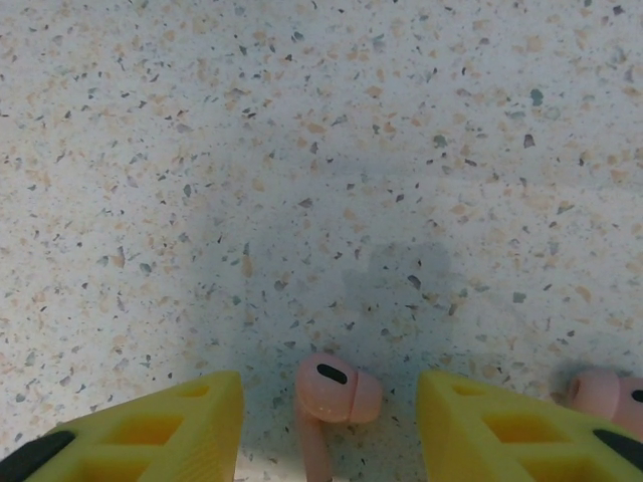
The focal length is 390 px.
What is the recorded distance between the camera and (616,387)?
3.29 inches

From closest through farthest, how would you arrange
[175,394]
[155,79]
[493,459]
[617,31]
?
[493,459]
[175,394]
[617,31]
[155,79]

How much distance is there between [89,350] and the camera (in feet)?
0.38

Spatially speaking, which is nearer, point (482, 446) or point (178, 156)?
point (482, 446)

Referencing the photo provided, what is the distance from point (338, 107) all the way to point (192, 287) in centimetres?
6.6

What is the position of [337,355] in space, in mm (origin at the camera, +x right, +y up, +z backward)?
(4, -29, -104)

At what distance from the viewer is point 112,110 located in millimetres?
123

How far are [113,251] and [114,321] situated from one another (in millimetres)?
21

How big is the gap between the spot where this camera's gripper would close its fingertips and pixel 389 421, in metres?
0.02

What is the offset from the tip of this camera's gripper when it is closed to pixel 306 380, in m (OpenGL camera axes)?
(-0.005, 0.004, 0.003)

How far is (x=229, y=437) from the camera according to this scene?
0.273 ft

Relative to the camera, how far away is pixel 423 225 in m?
0.10

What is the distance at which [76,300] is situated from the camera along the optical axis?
119mm

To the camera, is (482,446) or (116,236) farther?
(116,236)

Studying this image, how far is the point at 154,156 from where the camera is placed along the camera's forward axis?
119 mm

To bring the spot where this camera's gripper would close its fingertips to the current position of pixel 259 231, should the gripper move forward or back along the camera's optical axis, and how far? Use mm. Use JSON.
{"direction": "forward", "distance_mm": 18}

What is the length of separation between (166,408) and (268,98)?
0.09 meters

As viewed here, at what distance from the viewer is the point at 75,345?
117 millimetres

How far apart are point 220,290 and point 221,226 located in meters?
0.02

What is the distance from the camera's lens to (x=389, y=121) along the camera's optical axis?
108 mm

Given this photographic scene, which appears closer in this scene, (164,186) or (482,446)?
(482,446)

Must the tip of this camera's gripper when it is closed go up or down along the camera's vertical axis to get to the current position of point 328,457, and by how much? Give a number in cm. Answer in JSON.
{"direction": "down", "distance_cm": 1.9}

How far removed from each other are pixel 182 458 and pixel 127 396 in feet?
0.22

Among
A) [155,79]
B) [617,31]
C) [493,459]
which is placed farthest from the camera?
[155,79]

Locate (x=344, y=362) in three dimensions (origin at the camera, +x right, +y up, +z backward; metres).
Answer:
(0.005, -0.029, -0.098)

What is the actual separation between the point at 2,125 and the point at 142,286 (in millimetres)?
77

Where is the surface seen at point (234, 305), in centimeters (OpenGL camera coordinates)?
(-2.5, -1.7, -11.0)
